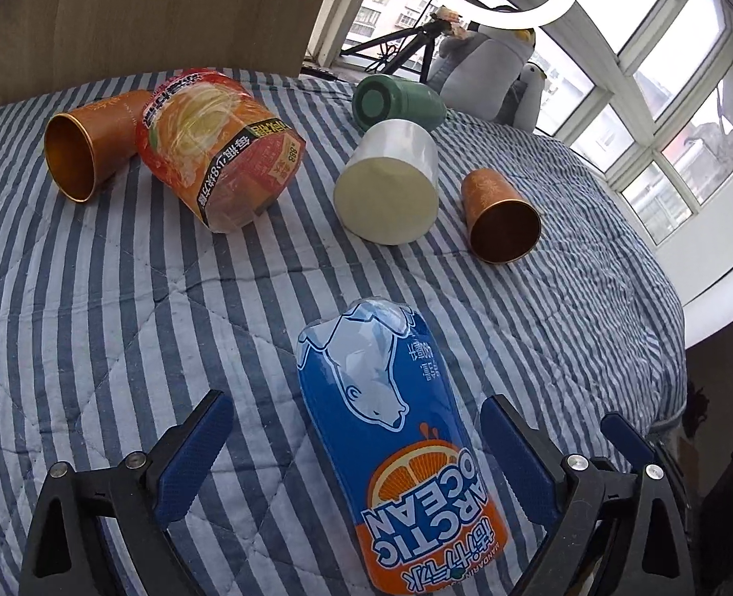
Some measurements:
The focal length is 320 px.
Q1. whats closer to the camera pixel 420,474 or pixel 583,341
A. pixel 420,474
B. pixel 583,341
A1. A.

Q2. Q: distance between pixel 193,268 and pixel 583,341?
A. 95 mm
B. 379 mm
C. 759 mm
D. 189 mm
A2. B.

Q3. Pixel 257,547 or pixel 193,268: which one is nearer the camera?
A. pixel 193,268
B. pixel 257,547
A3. B.

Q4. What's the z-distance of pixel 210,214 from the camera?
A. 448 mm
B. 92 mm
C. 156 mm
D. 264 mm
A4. C.

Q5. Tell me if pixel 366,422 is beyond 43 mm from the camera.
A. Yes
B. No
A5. A.

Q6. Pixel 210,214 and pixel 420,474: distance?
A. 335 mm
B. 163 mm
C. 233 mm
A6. B.

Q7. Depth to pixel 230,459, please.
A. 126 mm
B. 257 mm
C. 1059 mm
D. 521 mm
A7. A.

